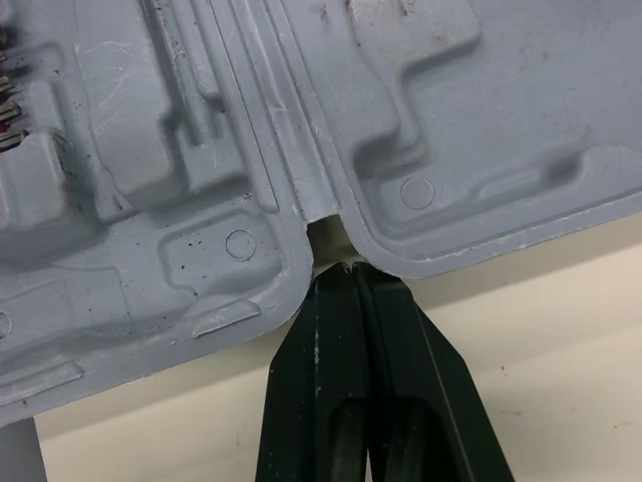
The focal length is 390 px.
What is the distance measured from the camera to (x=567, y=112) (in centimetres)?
9.0

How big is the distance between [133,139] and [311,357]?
6.5 cm

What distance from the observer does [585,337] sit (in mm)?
93

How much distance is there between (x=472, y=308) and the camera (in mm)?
95

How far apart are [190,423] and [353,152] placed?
7.8cm

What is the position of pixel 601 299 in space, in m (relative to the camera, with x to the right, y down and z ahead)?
(0.066, 0.014, 0.092)

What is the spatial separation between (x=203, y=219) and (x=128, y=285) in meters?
0.03

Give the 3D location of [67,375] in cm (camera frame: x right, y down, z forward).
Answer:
(-5.6, 2.9, 8.5)

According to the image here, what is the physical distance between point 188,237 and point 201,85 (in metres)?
0.04

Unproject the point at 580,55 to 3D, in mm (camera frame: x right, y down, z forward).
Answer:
(61, -44, 92)

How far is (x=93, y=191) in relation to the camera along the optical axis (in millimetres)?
98

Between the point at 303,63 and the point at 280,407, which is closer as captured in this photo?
the point at 280,407

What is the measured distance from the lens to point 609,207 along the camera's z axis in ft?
0.26

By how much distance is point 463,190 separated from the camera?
89 mm

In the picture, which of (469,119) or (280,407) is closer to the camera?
(280,407)

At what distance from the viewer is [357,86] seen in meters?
0.09

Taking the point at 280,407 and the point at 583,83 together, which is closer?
the point at 280,407

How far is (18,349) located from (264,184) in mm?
76

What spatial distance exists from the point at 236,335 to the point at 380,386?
3.2cm

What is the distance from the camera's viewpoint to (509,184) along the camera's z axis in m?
0.09

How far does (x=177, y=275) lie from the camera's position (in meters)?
0.10
